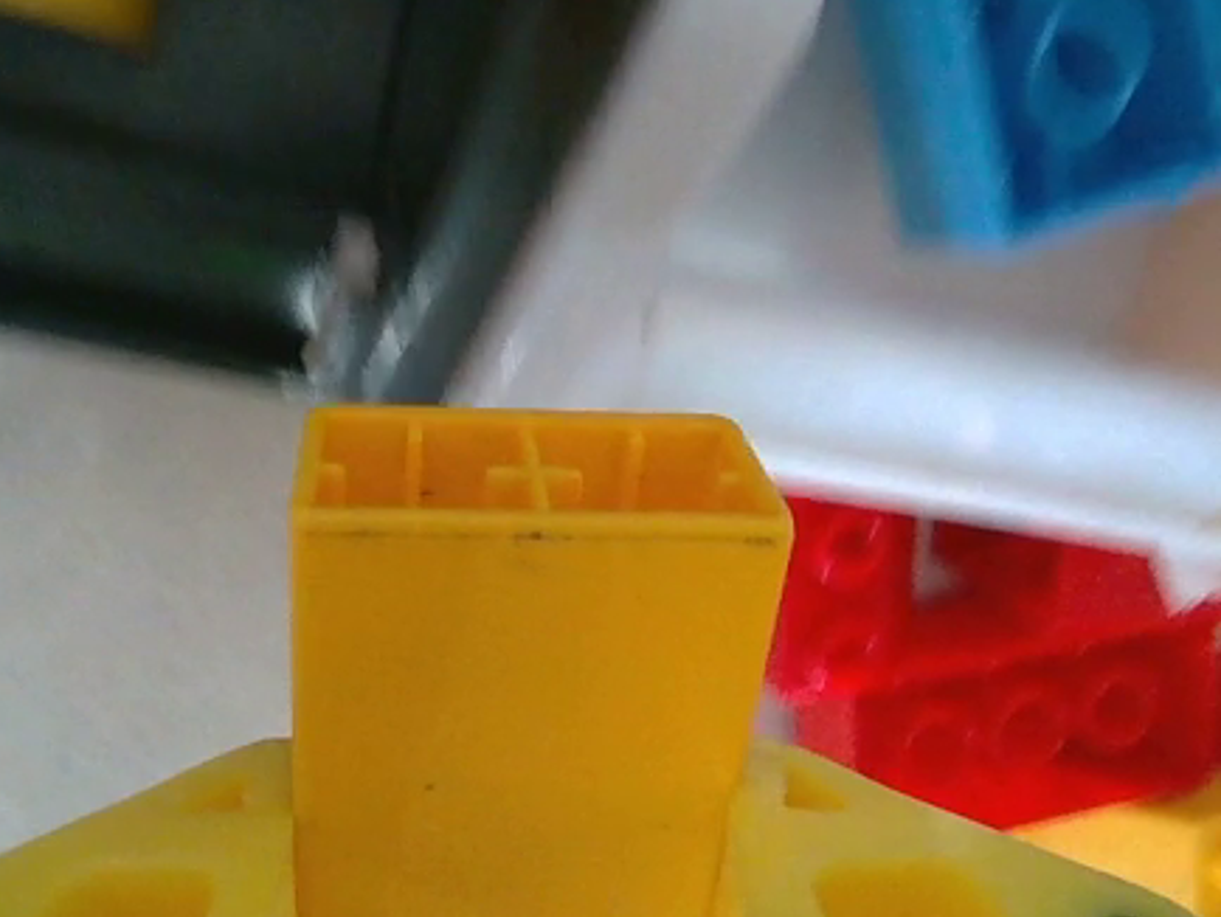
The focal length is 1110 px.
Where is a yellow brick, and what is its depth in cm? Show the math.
Location: (533, 594)
Endpoints: (293, 677), (758, 677)
Span in pixels = 758 − 293 = 465 px
Real span ≈ 3.0 cm
Distance from the camera = focal length × real span / span in pixels = 1110 × 3.0 / 465 = 7.2 cm
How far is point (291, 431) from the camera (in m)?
0.161
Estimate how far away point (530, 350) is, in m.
0.111
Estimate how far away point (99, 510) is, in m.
0.158
